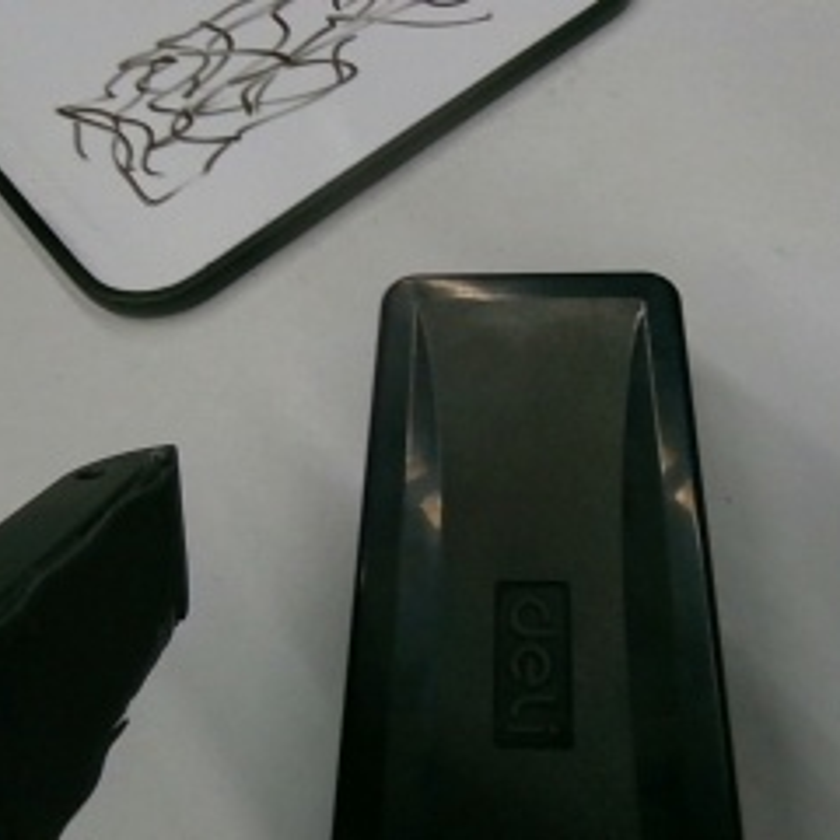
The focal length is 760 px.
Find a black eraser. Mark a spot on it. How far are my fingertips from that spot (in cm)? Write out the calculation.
Where the fingertips would meet: pixel (510, 464), depth ~ 11.2 cm
Black eraser: pixel (533, 565), depth ~ 10.4 cm
Forward = object depth - fingertip depth = 10.4 - 11.2 = -0.8 cm
Right of the fingertips ~ 0.3 cm
Down from the fingertips ~ 1.3 cm
Straight-line distance = sqrt(forward**2 + right**2 + down**2) = sqrt((-0.8)**2 + 0.3**2 + 1.3**2) = 1.6 cm
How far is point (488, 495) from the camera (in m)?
0.11
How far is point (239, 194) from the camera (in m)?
0.17
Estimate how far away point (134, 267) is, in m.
0.16
